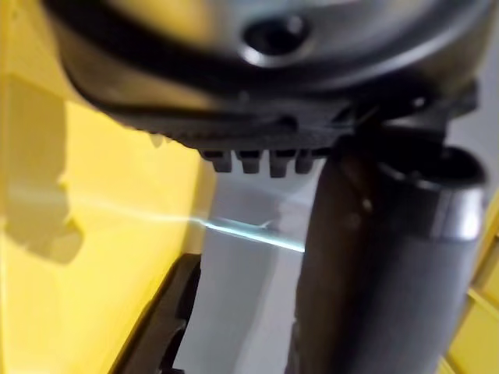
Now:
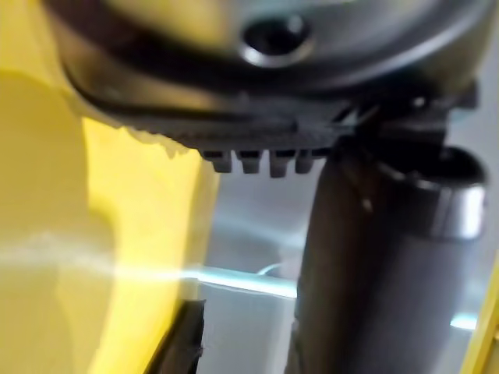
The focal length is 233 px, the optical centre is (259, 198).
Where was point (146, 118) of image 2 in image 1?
on the gripper
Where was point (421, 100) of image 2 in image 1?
on the gripper
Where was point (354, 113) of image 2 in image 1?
on the gripper
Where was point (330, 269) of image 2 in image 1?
on the gripper
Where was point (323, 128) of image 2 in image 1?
on the gripper
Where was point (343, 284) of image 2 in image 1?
on the gripper
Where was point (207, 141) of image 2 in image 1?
on the gripper
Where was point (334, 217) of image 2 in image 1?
on the gripper
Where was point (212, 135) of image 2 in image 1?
on the gripper
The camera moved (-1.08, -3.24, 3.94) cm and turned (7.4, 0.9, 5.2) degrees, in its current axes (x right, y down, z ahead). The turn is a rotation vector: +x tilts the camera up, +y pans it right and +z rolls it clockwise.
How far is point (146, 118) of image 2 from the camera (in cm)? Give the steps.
Same point in image 1: it moves with the camera, so can't triangulate
Estimated depth ≈ 5.6 cm
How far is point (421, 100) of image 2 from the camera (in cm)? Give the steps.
Same point in image 1: it moves with the camera, so can't triangulate
Estimated depth ≈ 5.0 cm
